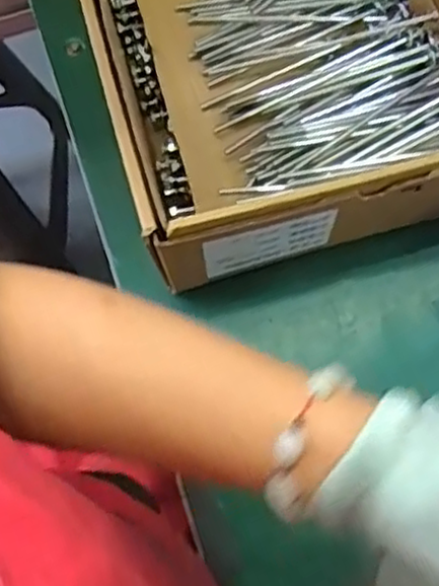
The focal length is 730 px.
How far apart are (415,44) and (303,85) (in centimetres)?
8.6

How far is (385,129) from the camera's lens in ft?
1.518

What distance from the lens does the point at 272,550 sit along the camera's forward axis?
43.7 cm

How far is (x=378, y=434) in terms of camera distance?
247 mm

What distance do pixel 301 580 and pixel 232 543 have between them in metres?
0.044

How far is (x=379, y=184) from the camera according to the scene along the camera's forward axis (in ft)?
1.338

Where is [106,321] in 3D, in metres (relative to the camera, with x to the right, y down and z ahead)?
(-0.045, 0.011, 0.300)

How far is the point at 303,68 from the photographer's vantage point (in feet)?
1.585

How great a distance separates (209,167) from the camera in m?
0.468

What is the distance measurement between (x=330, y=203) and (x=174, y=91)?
152 mm

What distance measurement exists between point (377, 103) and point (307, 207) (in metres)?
0.116

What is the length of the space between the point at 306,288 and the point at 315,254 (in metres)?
0.023

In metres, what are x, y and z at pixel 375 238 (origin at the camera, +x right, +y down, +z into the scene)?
(0.106, -0.037, 0.484)

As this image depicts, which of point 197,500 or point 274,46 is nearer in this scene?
point 197,500

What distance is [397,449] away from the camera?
0.795 ft

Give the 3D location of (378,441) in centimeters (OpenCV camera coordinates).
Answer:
(5.3, 4.9, 24.5)

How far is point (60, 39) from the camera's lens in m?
0.564

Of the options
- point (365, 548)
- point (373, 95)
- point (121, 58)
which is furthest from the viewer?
point (121, 58)

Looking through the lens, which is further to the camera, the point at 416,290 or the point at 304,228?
the point at 416,290

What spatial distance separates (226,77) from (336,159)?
0.317 ft

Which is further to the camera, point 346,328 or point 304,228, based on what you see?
point 346,328

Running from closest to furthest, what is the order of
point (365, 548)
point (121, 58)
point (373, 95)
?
point (365, 548) < point (373, 95) < point (121, 58)

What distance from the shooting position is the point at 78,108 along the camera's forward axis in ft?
1.882
